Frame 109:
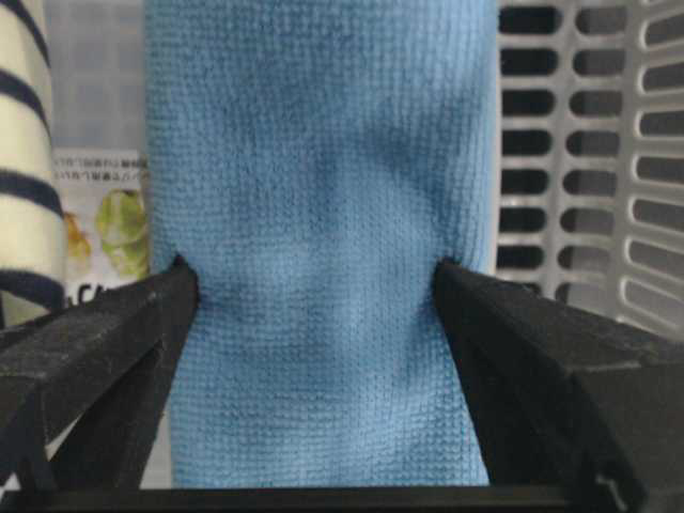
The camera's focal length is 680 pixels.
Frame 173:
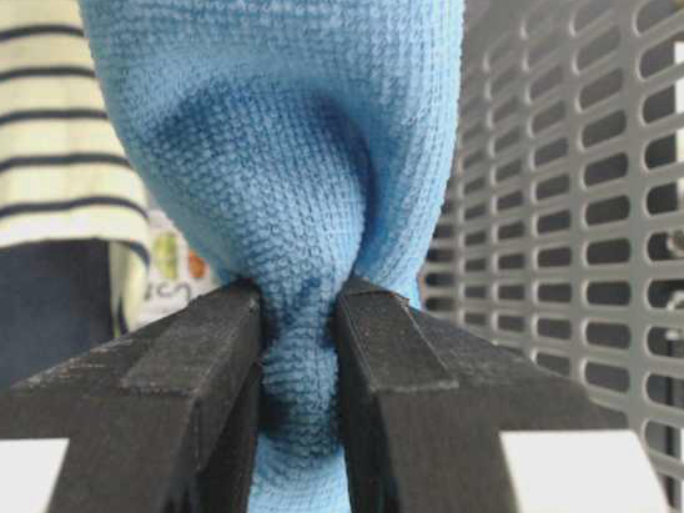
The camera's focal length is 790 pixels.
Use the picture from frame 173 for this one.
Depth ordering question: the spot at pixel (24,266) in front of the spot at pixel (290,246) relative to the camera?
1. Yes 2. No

2.

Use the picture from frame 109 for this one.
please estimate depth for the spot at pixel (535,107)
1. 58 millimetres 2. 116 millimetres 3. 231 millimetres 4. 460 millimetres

3.

